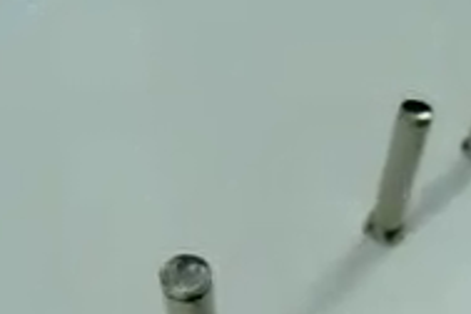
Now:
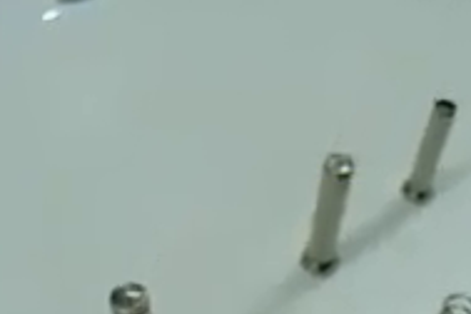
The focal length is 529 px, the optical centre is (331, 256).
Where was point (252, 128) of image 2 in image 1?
[287, 89]
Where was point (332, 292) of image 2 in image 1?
[402, 263]
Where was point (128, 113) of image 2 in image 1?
[145, 79]
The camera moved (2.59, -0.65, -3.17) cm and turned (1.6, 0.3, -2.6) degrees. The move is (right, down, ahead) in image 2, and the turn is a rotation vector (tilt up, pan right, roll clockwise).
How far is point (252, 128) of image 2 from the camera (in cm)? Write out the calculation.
Match in image 1: (287, 89)
Lens distortion: too large to triangulate
Estimated depth ≈ 30.5 cm
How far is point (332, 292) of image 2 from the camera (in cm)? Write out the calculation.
Match in image 1: (402, 263)
Lens distortion: small
Corrected for the turn = (402, 263) rotated by (-1.6, -0.3, 2.6) degrees = (399, 281)
Disparity in x = 399 − 332 = 67 px
Pixels from centre = 399 − 331 = 68 px
Depth = (focal length × move right − pixels from centre × move ahead) / disparity = (529 × 2.59 − 68 × (-3.17)) / 67 = (1370.11 − (-215.56)) / 67 = 1585.67 / 67 = 23.7 cm
